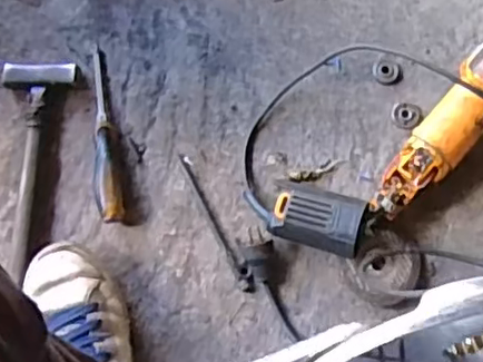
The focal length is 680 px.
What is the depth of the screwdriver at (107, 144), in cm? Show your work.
Edge pixels: (94, 46), (112, 223)
Real span across the line of sight ≈ 19.2 cm
Span in the image = √((112 − 94)² + (223 − 46)²) = 178 px
Distance = focal length × real span / span in the image = 680 × 19.2 / 178 = 73.3 cm
